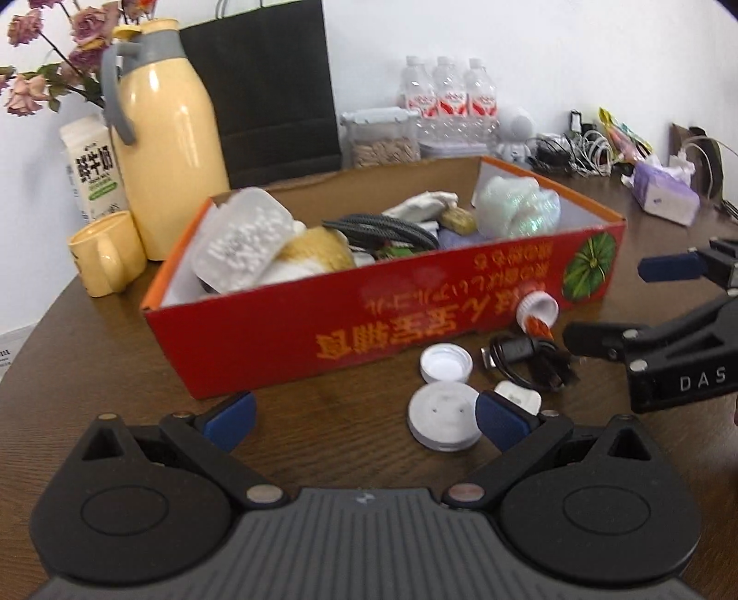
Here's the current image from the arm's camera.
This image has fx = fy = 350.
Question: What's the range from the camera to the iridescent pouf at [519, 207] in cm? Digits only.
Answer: 21.3

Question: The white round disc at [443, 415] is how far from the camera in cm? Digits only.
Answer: 16.4

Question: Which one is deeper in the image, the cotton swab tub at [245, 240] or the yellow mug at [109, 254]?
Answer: yellow mug

